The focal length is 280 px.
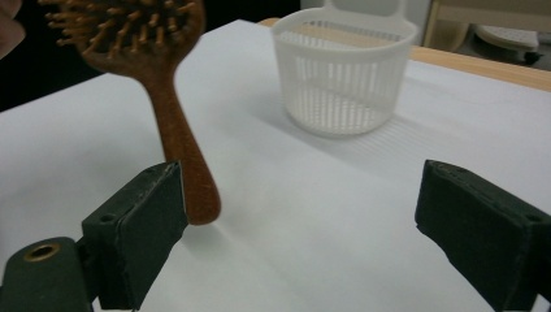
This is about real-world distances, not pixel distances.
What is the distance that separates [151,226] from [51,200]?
275mm

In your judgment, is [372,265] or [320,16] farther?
[320,16]

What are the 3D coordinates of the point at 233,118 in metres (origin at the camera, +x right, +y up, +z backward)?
(-0.051, 0.045, -0.344)

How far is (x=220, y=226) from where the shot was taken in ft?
0.753

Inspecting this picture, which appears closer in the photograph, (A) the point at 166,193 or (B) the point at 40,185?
(A) the point at 166,193

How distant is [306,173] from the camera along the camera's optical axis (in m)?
0.262

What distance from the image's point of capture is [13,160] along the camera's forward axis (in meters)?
0.331

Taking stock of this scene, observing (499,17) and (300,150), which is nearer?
(300,150)

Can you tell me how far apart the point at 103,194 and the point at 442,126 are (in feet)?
1.132

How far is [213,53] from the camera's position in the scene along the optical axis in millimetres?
504

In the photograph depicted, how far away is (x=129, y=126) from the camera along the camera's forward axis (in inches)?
14.06

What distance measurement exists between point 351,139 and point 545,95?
0.223 meters

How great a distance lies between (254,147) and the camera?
0.299m

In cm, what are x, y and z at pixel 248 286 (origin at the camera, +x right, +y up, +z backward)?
(-1.8, -8.9, -19.1)

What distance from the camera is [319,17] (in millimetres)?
312

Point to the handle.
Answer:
[181,156]

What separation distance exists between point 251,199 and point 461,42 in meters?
1.948

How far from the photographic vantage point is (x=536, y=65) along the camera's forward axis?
140.1cm
